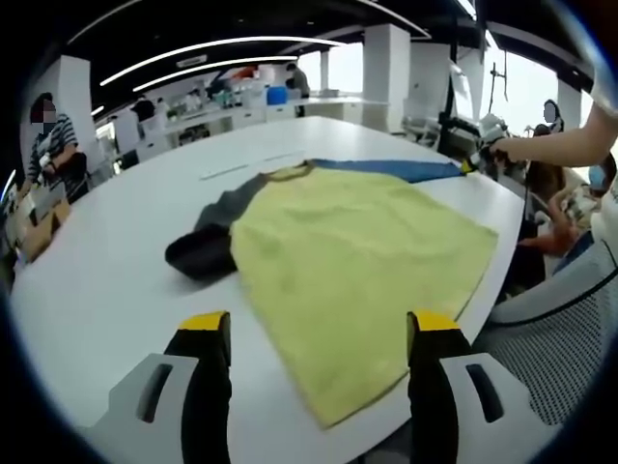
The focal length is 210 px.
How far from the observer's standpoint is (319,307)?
186mm

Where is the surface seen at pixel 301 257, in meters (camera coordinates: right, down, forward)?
(-0.018, 0.034, 0.233)

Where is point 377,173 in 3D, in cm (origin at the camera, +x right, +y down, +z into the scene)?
(12.7, -11.6, 41.4)

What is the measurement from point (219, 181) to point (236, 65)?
6.188m

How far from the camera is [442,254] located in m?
0.234

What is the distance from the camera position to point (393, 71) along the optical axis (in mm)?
2841

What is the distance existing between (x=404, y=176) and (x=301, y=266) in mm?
326

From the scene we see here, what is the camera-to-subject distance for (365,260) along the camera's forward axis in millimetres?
232

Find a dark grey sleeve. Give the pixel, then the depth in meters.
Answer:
(208, 242), 0.220 meters

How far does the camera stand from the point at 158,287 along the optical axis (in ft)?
0.648

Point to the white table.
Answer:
(106, 290)

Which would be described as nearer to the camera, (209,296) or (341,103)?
(209,296)

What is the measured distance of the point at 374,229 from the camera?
277 millimetres

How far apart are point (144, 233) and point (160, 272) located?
140mm

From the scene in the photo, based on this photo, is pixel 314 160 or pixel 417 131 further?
pixel 417 131

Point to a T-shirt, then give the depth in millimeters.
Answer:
(357, 261), 231 millimeters

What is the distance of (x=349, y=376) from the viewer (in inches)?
5.19

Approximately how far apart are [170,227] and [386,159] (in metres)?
0.539

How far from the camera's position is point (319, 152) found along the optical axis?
55.8 cm

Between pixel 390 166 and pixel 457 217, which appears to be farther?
pixel 390 166
